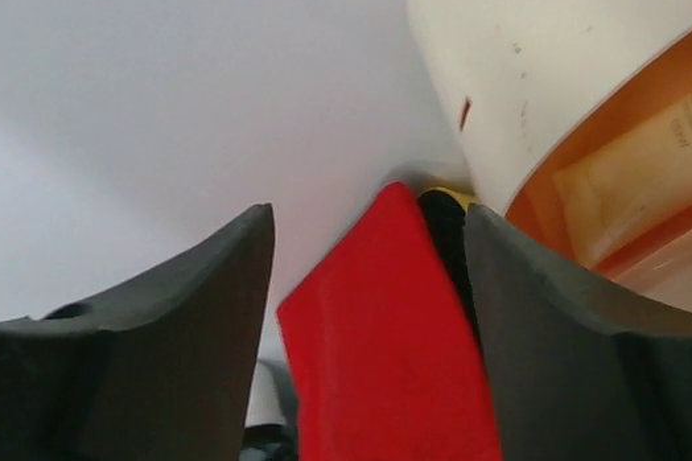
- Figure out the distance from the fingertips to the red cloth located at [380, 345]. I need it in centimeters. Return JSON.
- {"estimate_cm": 28.9}
